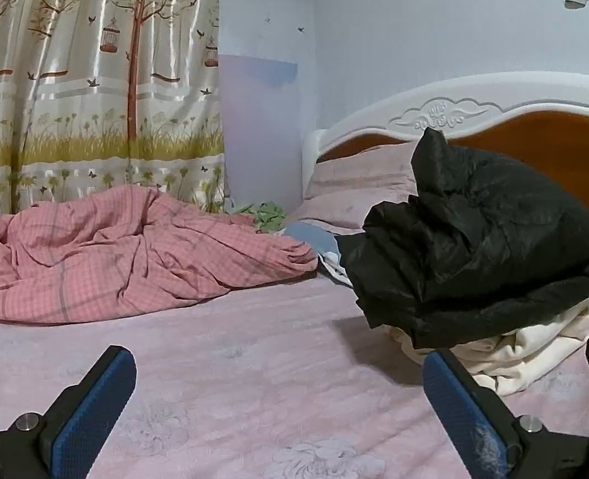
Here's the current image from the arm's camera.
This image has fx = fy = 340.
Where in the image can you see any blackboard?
not in this picture
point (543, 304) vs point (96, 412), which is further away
point (543, 304)
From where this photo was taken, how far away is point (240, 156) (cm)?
141.6 cm
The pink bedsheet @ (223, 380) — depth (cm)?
33.2 cm
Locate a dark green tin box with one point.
not in view
